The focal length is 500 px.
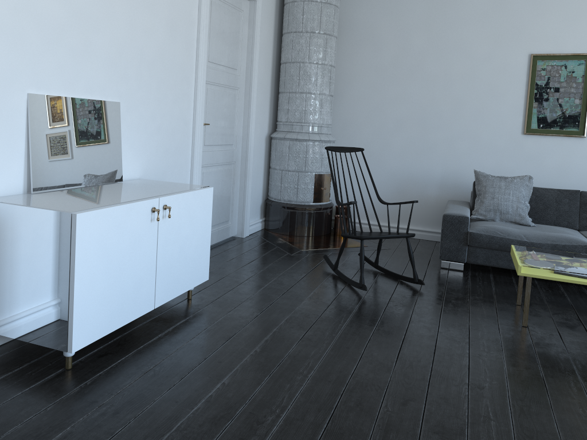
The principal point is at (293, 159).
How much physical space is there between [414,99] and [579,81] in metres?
1.60

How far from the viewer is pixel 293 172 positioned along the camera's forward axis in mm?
5303

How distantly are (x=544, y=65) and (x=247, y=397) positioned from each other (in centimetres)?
445

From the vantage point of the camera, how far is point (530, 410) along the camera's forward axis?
7.13ft

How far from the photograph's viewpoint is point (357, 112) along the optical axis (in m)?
5.73

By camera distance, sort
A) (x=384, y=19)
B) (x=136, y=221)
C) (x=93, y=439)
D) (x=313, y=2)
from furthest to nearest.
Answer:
(x=384, y=19), (x=313, y=2), (x=136, y=221), (x=93, y=439)

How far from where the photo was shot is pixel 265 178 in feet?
18.3

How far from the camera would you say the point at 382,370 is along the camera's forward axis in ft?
8.05

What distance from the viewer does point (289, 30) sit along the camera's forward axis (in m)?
5.34

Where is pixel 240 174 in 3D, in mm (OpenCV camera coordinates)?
(-533, 147, 5072)

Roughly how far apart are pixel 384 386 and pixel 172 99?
96.3 inches

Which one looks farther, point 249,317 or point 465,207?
point 465,207

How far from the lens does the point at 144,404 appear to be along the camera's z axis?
2.04 meters

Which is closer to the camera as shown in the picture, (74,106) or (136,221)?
(136,221)

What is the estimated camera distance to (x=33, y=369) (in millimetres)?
2263

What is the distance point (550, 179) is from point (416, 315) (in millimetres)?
2734

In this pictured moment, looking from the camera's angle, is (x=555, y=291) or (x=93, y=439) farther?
(x=555, y=291)

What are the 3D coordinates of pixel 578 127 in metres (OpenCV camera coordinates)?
(2.82, -0.32, 5.00)

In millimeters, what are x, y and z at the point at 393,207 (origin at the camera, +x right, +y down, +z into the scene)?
(1119, 535, 5646)

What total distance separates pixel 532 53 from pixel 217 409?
181 inches

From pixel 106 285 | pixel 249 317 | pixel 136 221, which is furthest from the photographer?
pixel 249 317

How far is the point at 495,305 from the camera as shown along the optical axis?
11.7 feet

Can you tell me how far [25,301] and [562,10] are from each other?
5.19m
